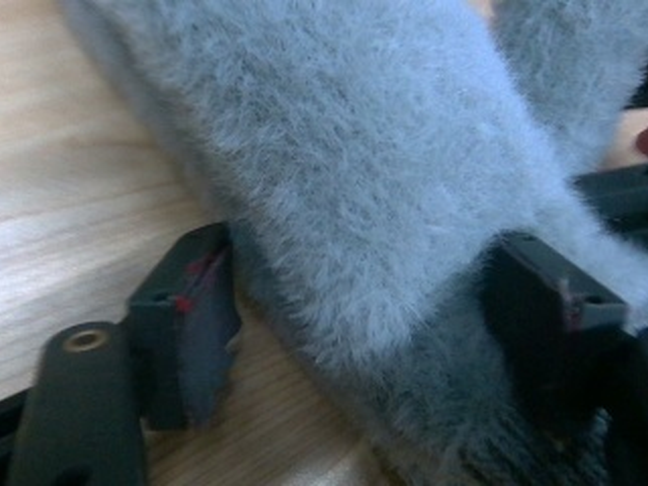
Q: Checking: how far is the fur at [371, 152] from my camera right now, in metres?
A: 0.088m
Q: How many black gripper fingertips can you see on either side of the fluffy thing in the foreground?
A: Two fingertips
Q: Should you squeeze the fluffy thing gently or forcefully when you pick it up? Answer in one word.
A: Gently
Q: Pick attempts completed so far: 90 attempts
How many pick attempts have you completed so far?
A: I have completed 90 attempts so far.
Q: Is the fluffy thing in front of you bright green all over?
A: No, it's grey.
